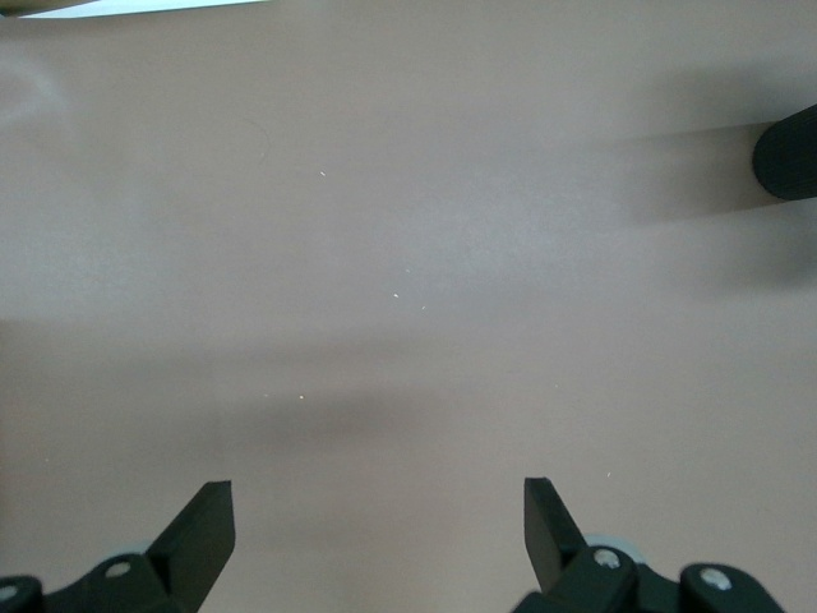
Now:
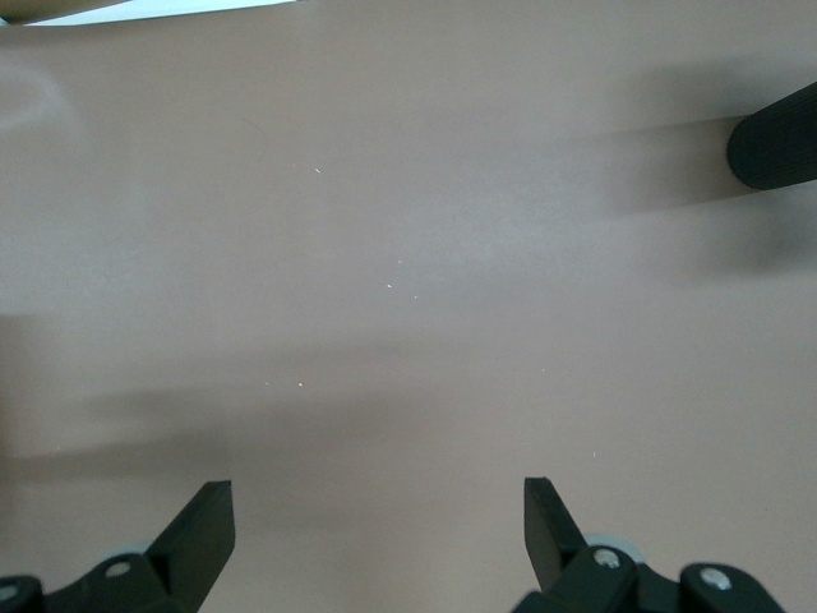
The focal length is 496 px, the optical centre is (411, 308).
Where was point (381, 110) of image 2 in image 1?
[389, 111]
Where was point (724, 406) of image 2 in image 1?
[745, 427]
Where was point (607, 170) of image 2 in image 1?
[626, 177]
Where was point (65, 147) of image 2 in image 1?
[59, 145]
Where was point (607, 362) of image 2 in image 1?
[622, 378]
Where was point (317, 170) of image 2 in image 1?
[321, 173]
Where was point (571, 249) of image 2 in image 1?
[587, 260]
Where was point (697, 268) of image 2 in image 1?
[719, 282]
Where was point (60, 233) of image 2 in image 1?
[52, 235]
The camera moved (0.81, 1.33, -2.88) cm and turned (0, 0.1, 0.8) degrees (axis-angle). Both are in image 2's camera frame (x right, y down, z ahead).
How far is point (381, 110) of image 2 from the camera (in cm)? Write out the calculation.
In image 1: (389, 111)
Lens distortion: small
Without the rotation = (389, 111) rotated by (0, -0.1, -0.8) degrees = (385, 111)
Disparity in x = 385 - 381 = 4 px, too small to triangulate
Estimated depth: about 61.9 cm
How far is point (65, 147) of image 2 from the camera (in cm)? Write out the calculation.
In image 1: (59, 145)
Lens distortion: small
Without the rotation = (59, 145) rotated by (0, -0.1, -0.8) degrees = (55, 150)
Disparity in x = 55 - 65 = -10 px
Pixels from centre = 55 - 411 = -356 px
Depth = (focal length * move right - pixels from centre * move ahead) / disparity = (496 * 0.81 - (-356) * (-2.88)) / (-10) = (401.76 - 1025.28) / (-10) = -623.52 / (-10) = 62.4 cm
